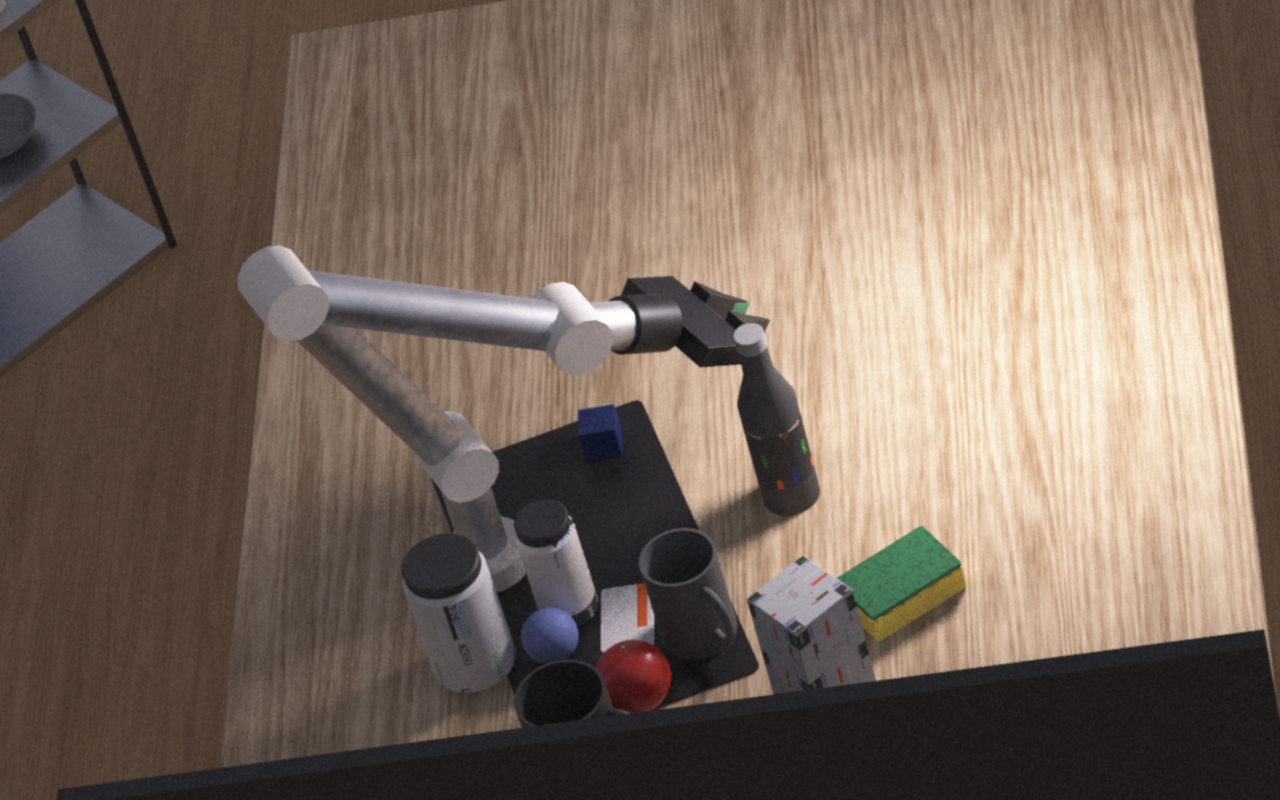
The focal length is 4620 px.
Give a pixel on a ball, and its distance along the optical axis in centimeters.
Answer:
[549,635], 457.5 centimeters

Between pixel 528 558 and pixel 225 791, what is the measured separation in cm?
60.7

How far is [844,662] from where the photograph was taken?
173.03 inches

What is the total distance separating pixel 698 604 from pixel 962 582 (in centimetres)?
26.5

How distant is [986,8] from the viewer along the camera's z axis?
17.050 ft

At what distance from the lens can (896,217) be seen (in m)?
4.982

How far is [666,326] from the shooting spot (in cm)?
458.2

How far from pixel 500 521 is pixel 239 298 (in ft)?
5.375

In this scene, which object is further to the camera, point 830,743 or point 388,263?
point 388,263

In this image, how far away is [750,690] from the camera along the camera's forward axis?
4539 mm

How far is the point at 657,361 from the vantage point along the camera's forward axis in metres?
4.899

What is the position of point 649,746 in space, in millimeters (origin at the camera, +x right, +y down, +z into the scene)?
(8, 301, 4008)

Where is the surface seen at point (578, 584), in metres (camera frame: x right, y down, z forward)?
(-0.061, 0.184, 4.604)

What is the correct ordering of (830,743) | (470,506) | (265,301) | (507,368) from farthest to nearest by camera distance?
(507,368)
(470,506)
(265,301)
(830,743)

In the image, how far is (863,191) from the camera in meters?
5.022

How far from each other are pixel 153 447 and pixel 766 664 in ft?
5.964

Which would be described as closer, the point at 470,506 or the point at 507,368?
the point at 470,506

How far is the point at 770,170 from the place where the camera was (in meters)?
5.078

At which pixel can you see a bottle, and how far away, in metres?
(774, 429), 4.611 metres
